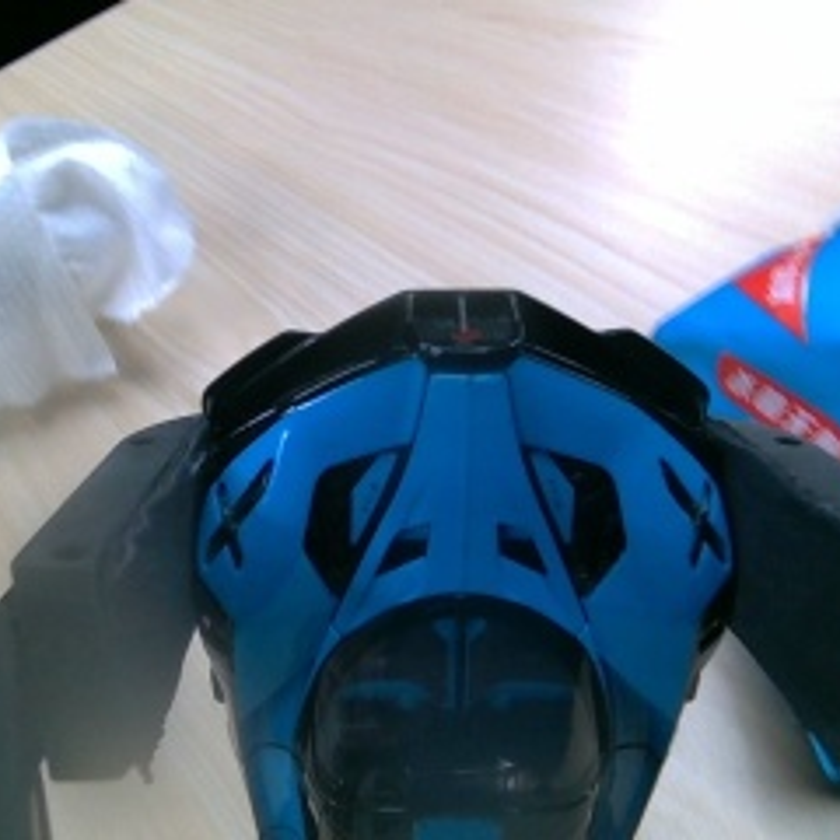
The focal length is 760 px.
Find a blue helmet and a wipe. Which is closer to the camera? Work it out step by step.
Blue helmet: at (463, 561), depth ≈ 7.4 cm
Wipe: at (61, 250), depth ≈ 24.7 cm
Comparison: 7.4 < 24.7
Closer: blue helmet
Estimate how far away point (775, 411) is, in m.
0.178
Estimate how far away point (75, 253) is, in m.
0.249
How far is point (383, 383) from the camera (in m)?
0.075
